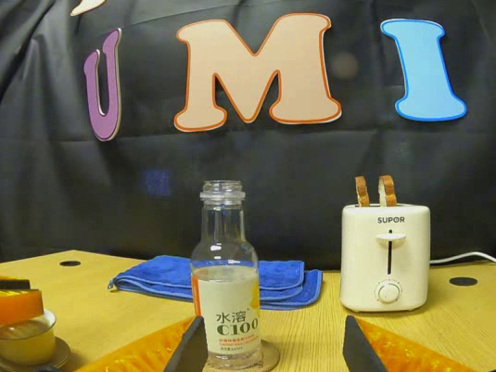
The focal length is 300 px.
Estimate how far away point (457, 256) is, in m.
0.555
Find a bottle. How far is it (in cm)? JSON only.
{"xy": [225, 277], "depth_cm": 22.6}
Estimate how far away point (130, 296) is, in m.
0.421
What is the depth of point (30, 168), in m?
0.732
